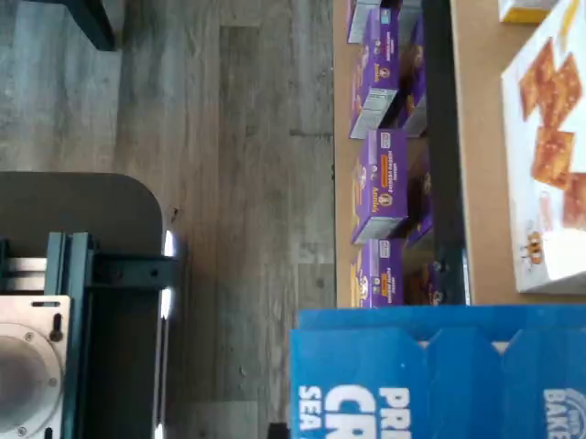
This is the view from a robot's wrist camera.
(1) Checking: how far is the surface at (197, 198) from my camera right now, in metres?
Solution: about 1.059 m
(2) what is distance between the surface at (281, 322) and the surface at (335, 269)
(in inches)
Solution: about 5.5 in
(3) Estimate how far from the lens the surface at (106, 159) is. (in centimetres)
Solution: about 106.7 cm
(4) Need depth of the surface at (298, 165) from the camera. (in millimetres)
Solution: about 1091 mm
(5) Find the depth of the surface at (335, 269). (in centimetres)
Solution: about 100.3 cm
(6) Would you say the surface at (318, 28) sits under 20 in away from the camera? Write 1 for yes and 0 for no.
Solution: 0
